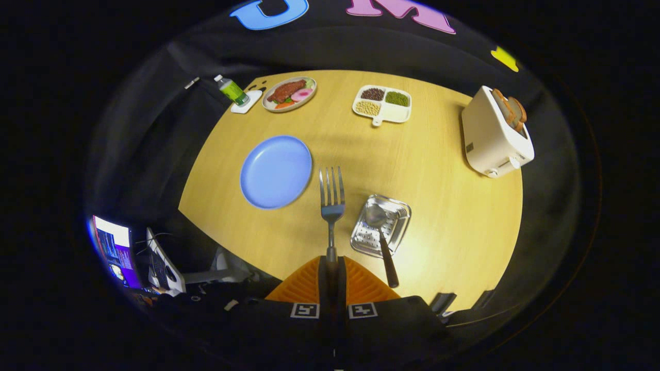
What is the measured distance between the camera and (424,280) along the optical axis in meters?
0.27

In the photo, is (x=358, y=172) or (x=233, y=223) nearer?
(x=358, y=172)

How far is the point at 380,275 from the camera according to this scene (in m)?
0.30

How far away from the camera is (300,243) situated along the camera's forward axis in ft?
1.15

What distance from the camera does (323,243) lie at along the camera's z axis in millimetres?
341

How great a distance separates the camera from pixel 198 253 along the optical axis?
1.10m

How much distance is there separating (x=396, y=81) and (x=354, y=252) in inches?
23.90

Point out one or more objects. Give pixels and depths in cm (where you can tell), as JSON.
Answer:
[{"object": "white coaster", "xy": [246, 103], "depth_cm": 52.3}, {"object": "white stand", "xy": [164, 264]}]

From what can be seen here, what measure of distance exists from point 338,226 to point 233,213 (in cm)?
30.0

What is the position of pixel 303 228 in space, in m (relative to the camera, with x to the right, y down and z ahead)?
(-0.069, 0.090, 0.360)

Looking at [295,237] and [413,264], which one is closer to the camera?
[413,264]

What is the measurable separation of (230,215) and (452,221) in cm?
56.0

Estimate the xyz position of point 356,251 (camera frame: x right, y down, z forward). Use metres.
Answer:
(0.043, 0.132, 0.311)

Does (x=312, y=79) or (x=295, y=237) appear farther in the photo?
(x=312, y=79)

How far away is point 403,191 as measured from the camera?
0.33m

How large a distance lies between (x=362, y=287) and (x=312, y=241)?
0.894 feet

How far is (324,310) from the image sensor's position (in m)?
0.06

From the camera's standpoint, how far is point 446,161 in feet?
1.07
